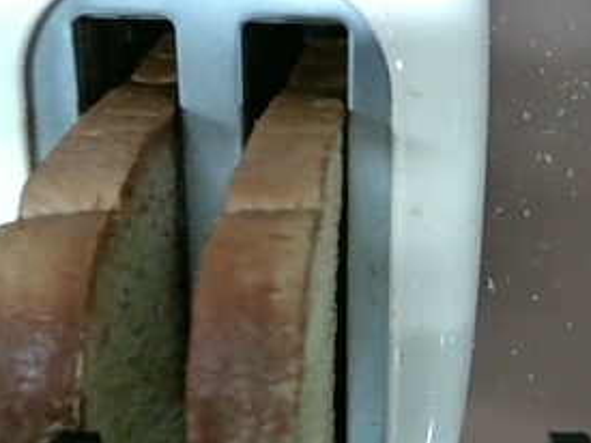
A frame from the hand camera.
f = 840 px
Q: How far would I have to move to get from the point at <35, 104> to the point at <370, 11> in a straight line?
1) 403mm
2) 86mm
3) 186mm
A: 2) 86mm
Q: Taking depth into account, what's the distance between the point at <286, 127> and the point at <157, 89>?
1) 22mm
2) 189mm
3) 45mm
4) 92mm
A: 3) 45mm
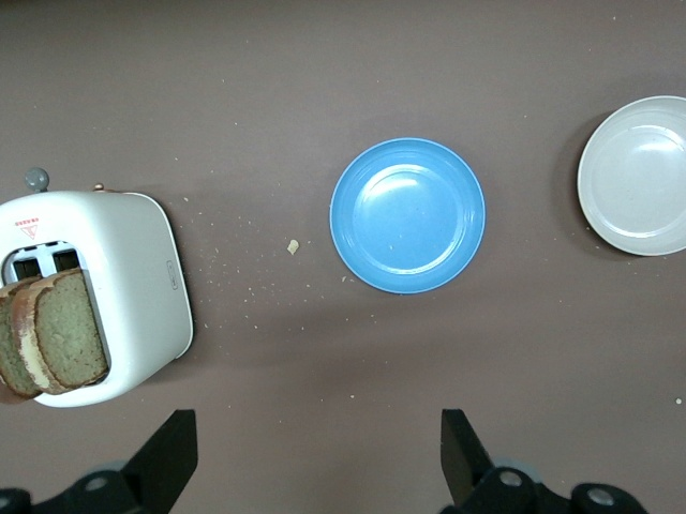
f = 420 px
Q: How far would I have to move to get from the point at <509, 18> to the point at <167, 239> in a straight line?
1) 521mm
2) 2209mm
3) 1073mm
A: 1) 521mm
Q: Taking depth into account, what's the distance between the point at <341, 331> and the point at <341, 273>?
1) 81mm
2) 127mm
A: 1) 81mm
